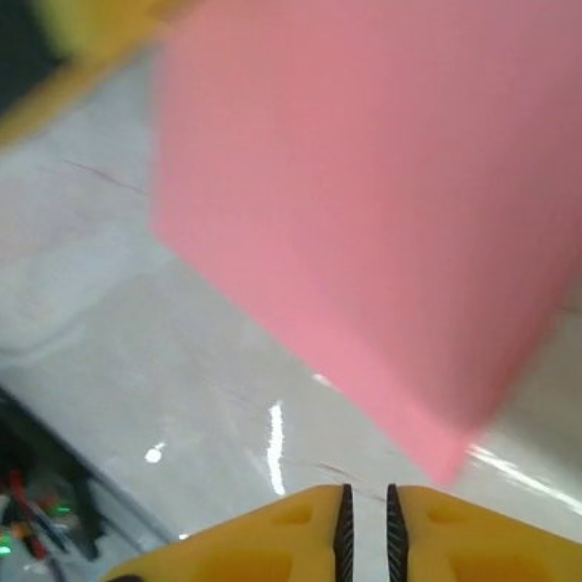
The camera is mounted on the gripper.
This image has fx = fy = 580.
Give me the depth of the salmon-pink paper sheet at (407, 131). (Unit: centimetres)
9.2

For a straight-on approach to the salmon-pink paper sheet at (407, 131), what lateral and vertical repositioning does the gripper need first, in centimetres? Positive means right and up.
(0.6, 5.5)

